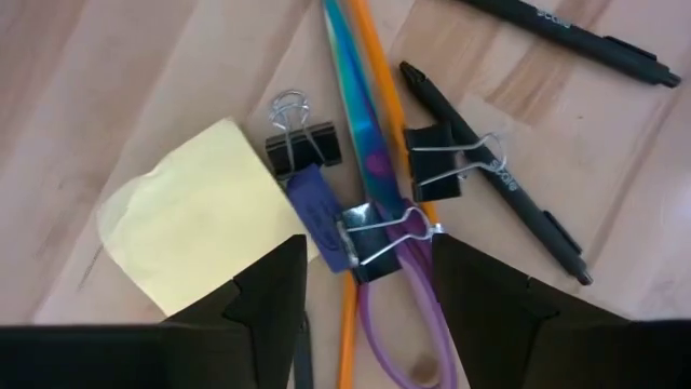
Prompt: gripper to the small binder clip near (306, 146): go left or go right?
Response: Left.

Prompt: To get the tool pointing straight at the black binder clip near (437, 176), which way do I go and by how much?
Response: 3.1 cm to the right and 0.9 cm up.

Prompt: Can you see if the black pen near (538, 219) is left of the fingertips? Yes or no?
Response: no

Prompt: How far must the end effector move forward until its tips are level with the small binder clip near (306, 146)?
Response: It's 6.8 cm.

Prompt: How far ahead of your fingertips is the black binder clip near (437, 176), counting only the way the gripper faces?
Response: Still 5.3 cm.

